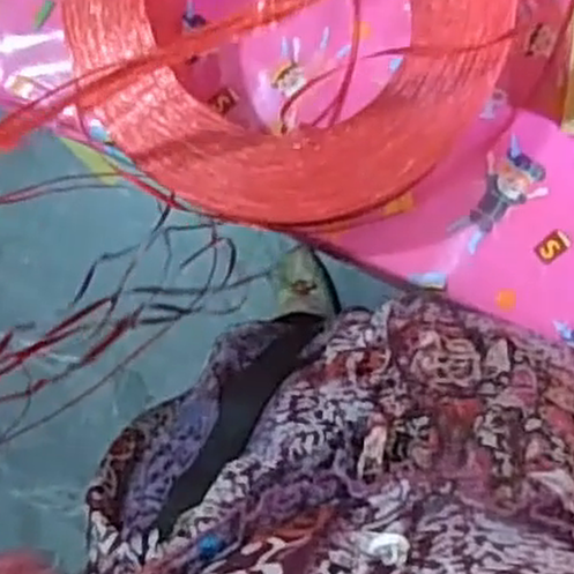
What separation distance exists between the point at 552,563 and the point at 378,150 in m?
0.28

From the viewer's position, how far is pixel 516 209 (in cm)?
61.5

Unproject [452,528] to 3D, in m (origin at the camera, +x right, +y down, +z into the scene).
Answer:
(0.054, 0.077, 0.307)

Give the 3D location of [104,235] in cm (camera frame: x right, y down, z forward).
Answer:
(-28.2, -8.2, 138.4)

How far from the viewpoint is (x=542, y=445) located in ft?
1.18

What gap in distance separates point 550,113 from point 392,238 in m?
0.14

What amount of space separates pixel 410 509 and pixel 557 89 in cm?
38.7

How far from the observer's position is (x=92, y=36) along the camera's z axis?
52.0cm

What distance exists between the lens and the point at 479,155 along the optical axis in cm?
61.7

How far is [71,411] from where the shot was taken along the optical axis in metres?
1.42

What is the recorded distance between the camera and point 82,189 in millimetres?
1389

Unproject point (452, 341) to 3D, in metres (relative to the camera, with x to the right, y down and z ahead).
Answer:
(0.091, 0.028, 0.504)

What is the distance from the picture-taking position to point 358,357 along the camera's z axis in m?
0.49

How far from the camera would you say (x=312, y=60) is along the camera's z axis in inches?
24.68

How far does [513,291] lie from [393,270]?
8.2cm

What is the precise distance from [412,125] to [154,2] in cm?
17.1

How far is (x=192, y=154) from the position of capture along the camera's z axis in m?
0.52
